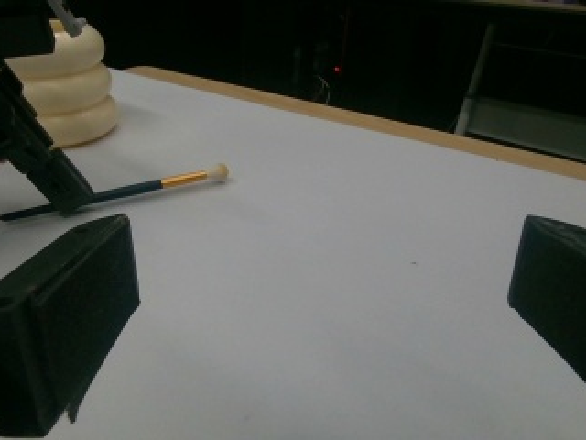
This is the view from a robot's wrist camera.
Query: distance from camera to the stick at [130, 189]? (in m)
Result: 0.292 meters from the camera.
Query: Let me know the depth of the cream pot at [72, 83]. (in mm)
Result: The cream pot at [72, 83] sits about 348 millimeters away.
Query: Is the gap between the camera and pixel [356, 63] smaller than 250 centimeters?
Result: yes
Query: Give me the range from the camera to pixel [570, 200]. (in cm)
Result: Around 31.4 centimeters.
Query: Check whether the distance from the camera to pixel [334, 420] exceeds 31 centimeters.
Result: no
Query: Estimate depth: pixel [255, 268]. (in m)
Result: 0.241 meters, roughly.
